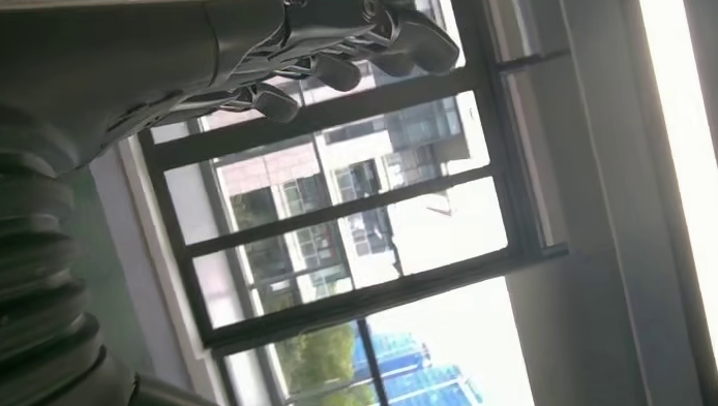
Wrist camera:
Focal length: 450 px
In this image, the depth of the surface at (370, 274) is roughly 2.70 m.
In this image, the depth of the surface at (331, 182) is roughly 2.67 m.
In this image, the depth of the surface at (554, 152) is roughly 2.65 m.
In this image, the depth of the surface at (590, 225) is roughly 2.68 m.
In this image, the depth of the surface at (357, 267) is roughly 2.70 m.
